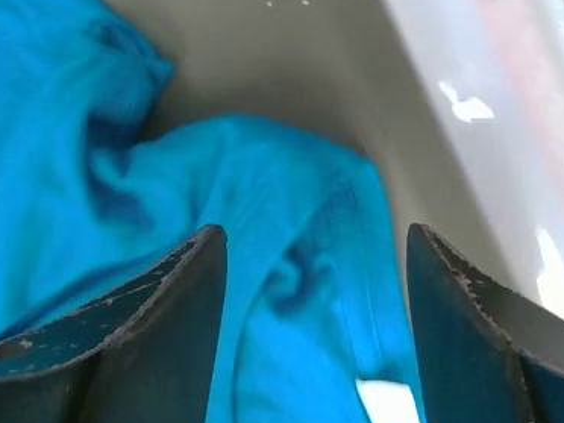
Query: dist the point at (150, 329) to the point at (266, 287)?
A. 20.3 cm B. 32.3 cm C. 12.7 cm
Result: C
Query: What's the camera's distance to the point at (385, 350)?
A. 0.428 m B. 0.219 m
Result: B
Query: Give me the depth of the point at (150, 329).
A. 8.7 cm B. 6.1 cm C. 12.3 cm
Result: A
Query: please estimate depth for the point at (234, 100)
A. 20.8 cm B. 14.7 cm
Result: A
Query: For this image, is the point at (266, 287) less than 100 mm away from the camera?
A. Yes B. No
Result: B
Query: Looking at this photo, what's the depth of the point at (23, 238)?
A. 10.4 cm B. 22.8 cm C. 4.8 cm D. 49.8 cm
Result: B
